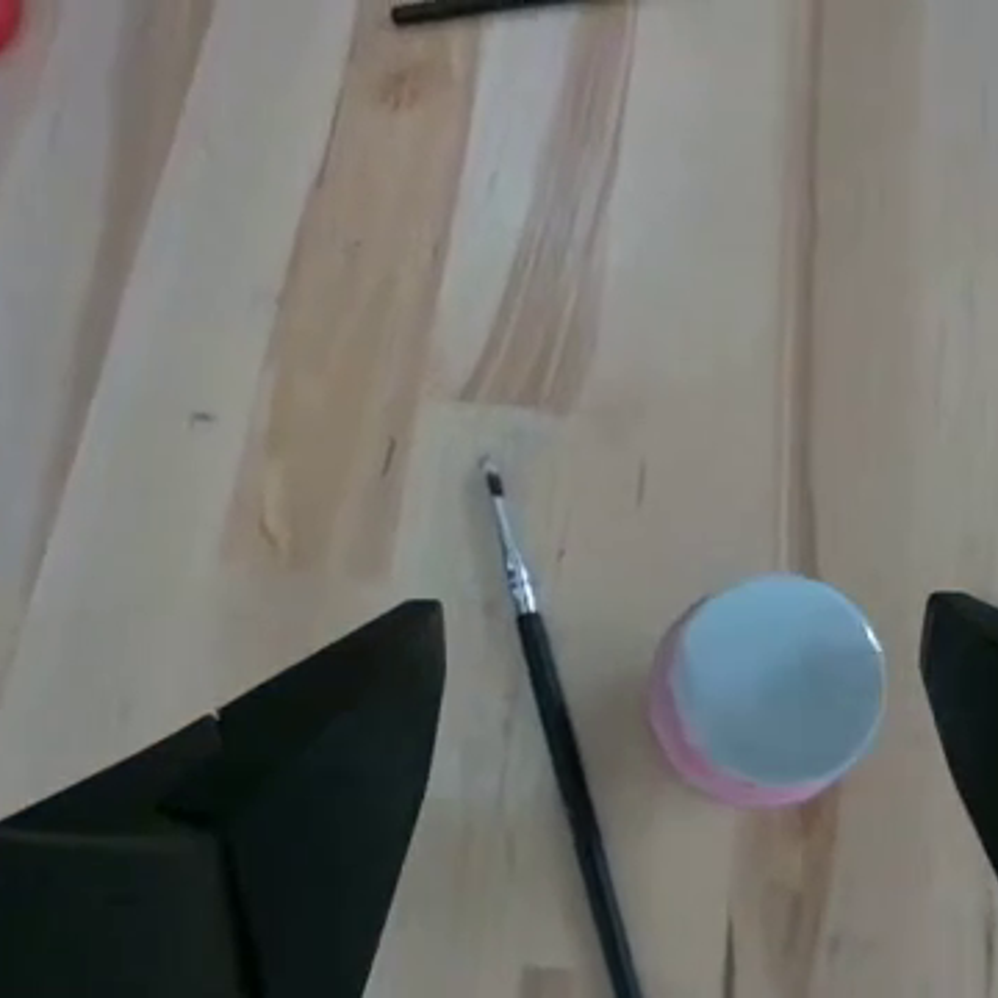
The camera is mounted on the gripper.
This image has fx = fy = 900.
to point at the thin dark brush at pixel column 555, row 705 how must the gripper move in left right and up down
1.0 inches left, 2.5 inches down.
How far forward until the jaws are level with the thin dark brush at pixel column 555, row 705?
3.3 inches.
